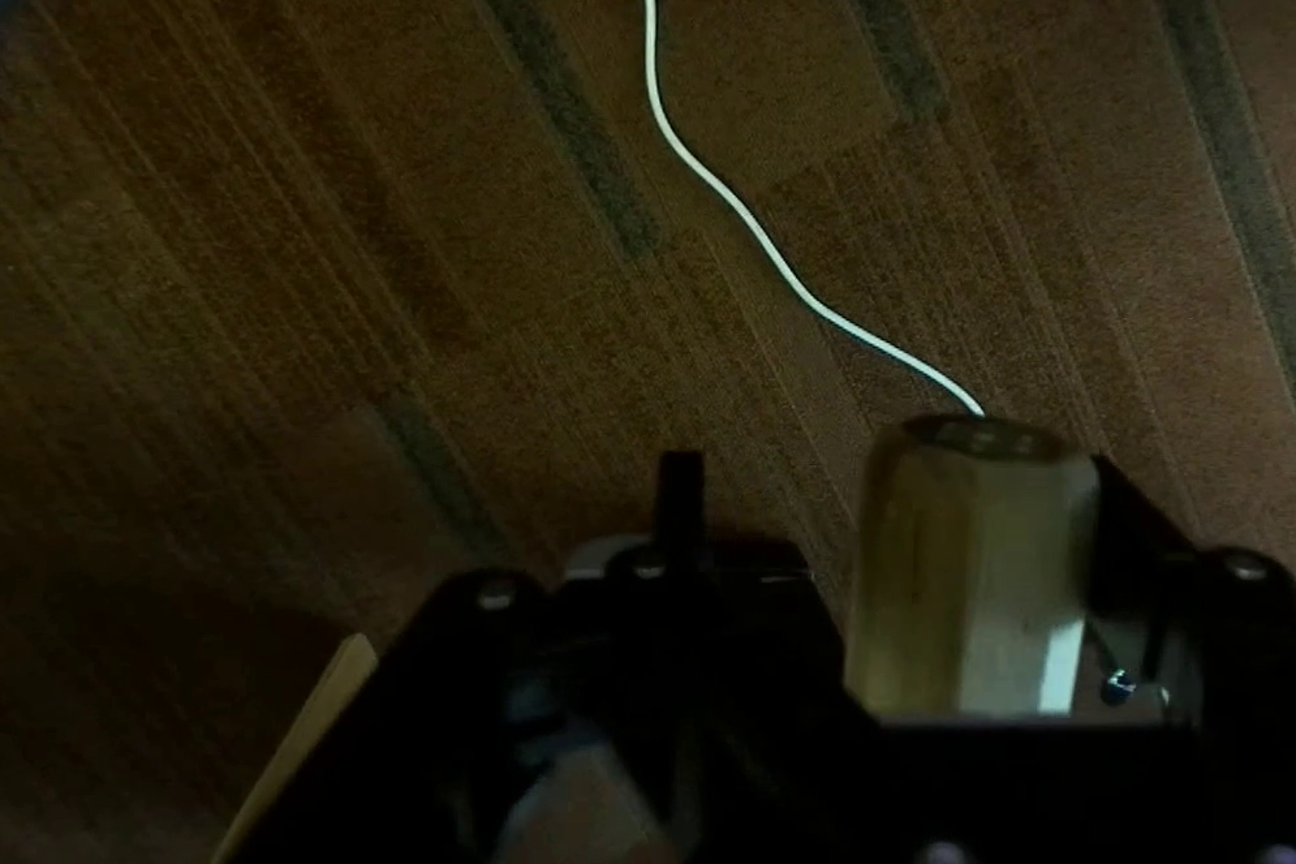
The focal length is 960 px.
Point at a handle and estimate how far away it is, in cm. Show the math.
Location: (965, 576)
Opposite edges: (856, 559), (1085, 583)
Apparent size = sqrt((1085 - 856)^2 + (583 - 559)^2) = 230 px
Real size: about 3.5 cm
Depth = focal length * real size / apparent size = 960 * 3.5 / 230 = 14.6 cm
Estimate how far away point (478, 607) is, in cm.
11.1
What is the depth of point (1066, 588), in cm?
14.5
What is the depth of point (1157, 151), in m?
1.015
